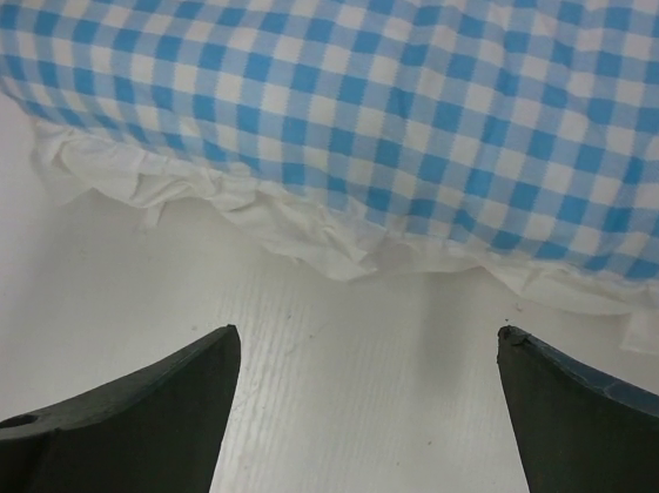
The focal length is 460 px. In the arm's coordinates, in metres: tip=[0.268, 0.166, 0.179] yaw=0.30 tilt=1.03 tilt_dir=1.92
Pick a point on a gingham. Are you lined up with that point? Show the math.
Gingham: pixel (573, 132)
Spot straight below the gripper: (390, 340)
Offset right in the image ≈ 0.076 m
Offset up in the image ≈ 0.077 m
Image right, in the arm's axes = (cos(yaw), sin(yaw)) = (cos(0.30), sin(0.30)) = (0.955, 0.296)
Image up, in the arm's axes = (-sin(yaw), cos(yaw)) = (-0.296, 0.955)
Move = offset right * image right + offset up * image up = 0.076 * (0.955, 0.296) + 0.077 * (-0.296, 0.955) = (0.050, 0.096) m
New position = tip + move = (0.268, 0.166) + (0.050, 0.096) = (0.318, 0.262) m
Length of the move = sqrt(0.050^2 + 0.096^2) = 0.108 m
Lined up (within 0.02 m)? 0.108 >= 0.02, so no
